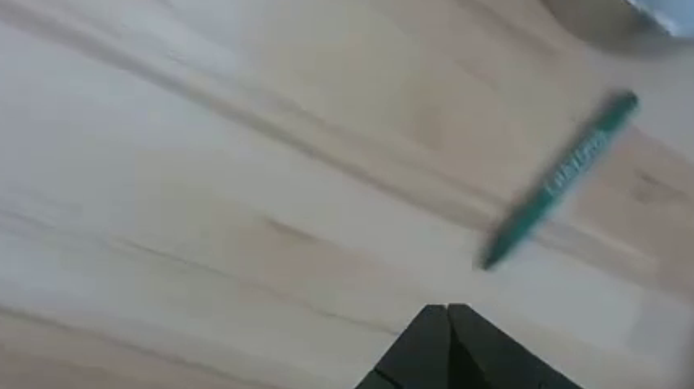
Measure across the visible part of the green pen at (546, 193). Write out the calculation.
True size ≈ 9.2 cm
Edges: (482, 267), (634, 94)
Size in the image = sqrt((634 - 482)^2 + (267 - 94)^2) = 230 px
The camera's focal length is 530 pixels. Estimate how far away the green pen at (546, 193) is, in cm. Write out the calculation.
Distance = focal length * true size / size in the image = 530 * 9.2 / 230 = 21.2 cm
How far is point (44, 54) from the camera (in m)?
0.15
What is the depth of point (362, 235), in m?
0.18
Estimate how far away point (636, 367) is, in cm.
22.7
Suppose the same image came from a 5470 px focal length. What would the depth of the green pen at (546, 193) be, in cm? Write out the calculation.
Distance = focal length * true size / size in the image = 5470 * 9.2 / 230 = 218.8 cm
